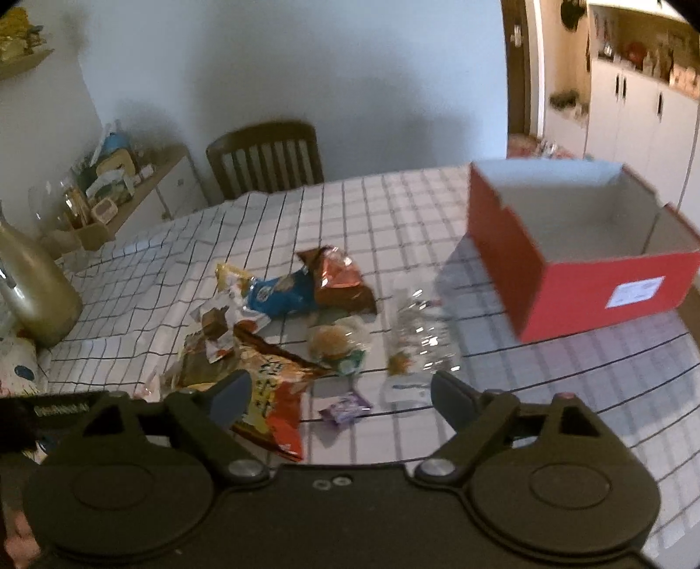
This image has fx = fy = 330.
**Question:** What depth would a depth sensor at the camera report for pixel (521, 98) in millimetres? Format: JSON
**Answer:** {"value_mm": 2215}

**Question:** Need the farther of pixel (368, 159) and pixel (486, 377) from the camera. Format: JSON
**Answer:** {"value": "pixel (368, 159)"}

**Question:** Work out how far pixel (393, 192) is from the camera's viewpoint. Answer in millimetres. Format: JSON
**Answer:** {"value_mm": 539}

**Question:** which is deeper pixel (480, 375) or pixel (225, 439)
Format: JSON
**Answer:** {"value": "pixel (480, 375)"}

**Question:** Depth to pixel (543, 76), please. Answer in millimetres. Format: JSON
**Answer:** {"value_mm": 1891}

